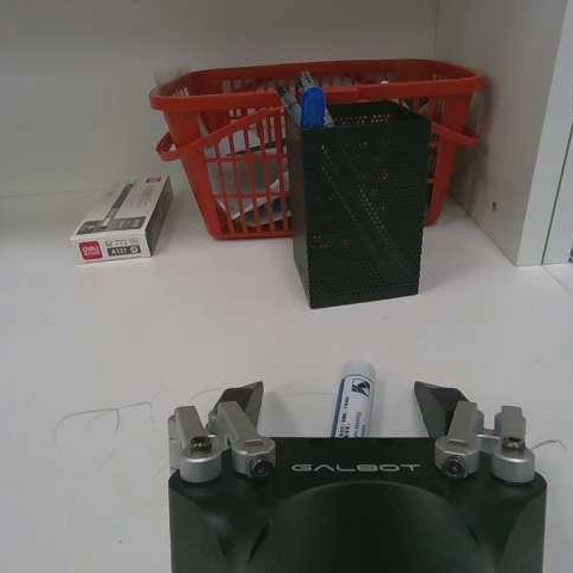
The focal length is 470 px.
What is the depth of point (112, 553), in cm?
16.7
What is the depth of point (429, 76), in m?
0.450
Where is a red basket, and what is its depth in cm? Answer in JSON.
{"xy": [240, 133], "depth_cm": 33.0}
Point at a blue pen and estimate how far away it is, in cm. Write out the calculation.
Position in the image: (313, 109)
Opposite edges: (313, 88), (313, 128)
Apparent size = 128 - 88 = 40 px
Physical size ≈ 1.9 cm
Depth = focal length * physical size / apparent size = 470 * 1.9 / 40 = 22.3 cm
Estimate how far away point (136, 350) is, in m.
0.269
